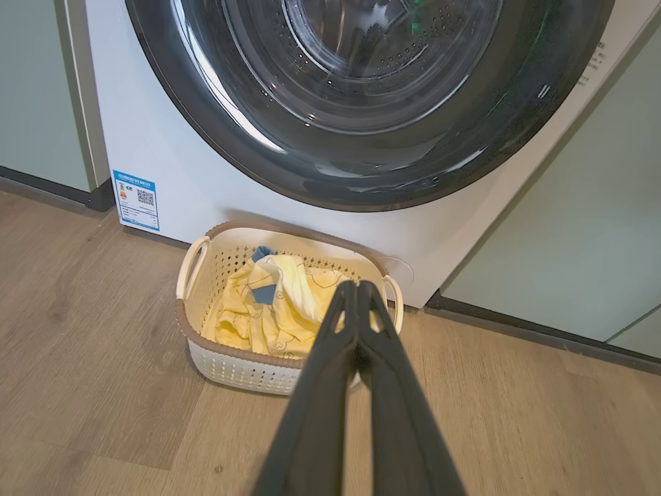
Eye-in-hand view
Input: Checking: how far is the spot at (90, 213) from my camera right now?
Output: 676 millimetres
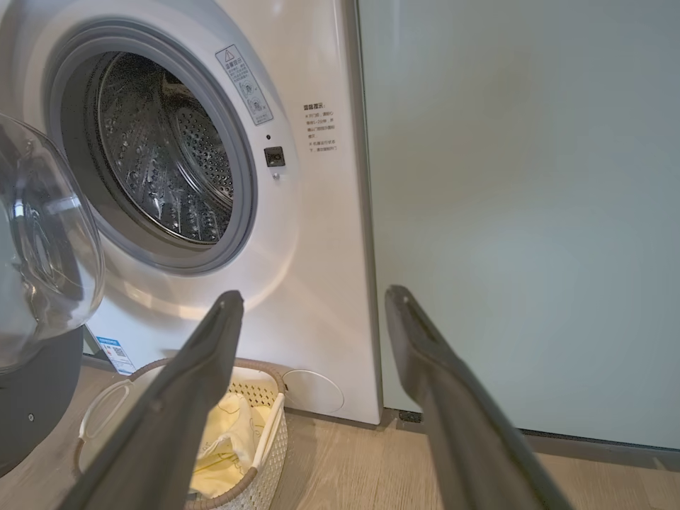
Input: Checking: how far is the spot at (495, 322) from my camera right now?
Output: 412 millimetres
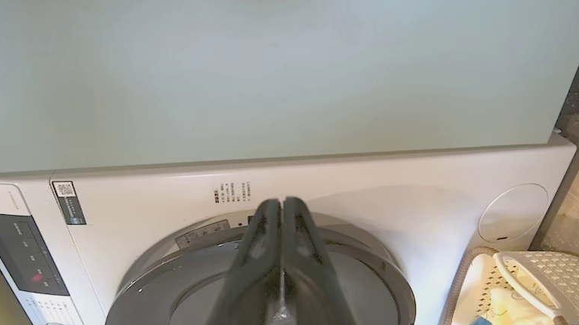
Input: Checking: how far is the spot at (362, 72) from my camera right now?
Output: 397 millimetres
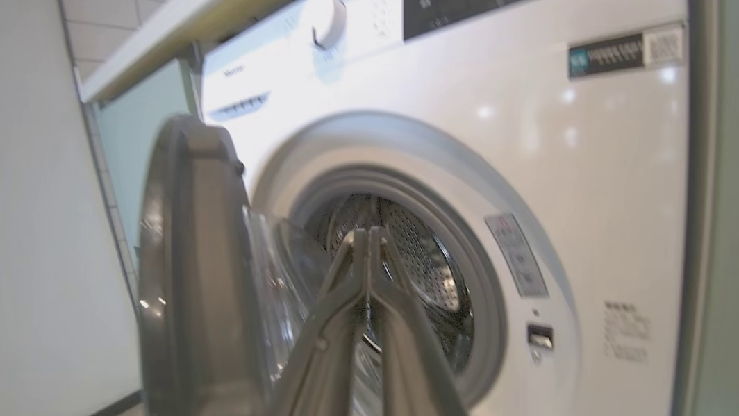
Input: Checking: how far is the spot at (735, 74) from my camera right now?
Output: 173 millimetres
